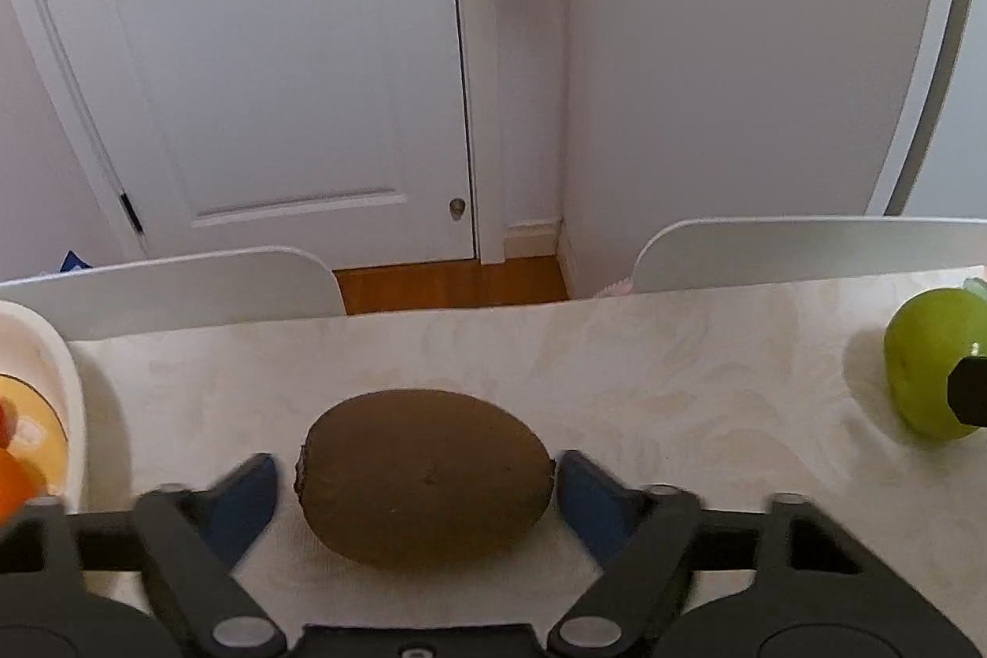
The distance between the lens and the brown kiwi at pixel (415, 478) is 13.0 centimetres.
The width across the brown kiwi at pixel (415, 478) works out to 4.4 centimetres.
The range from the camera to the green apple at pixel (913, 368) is 13.7 centimetres.
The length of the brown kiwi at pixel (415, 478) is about 6.2 centimetres.
